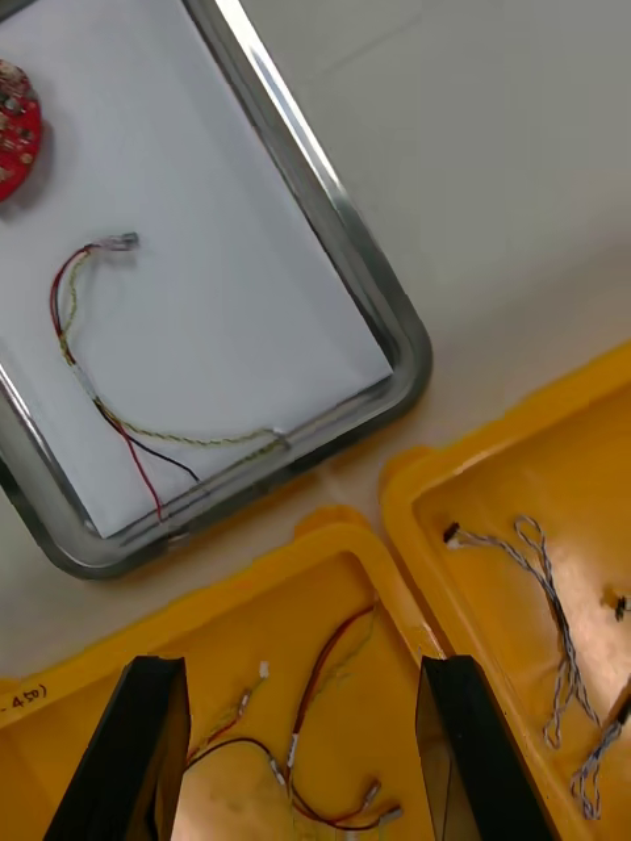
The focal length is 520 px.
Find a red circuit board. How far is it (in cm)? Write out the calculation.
Pixel: (20, 114)
Edges: (21, 70), (21, 184)
Span in pixels = 184 − 70 = 114 px
Actual span ≈ 6.5 cm
Distance from the camera = focal length × actual span ÷ span in pixels = 520 × 6.5 ÷ 114 = 29.6 cm
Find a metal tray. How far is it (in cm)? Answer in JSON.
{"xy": [26, 468], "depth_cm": 31.0}
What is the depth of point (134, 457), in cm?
32.6
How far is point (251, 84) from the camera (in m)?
0.29
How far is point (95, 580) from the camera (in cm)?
30.6
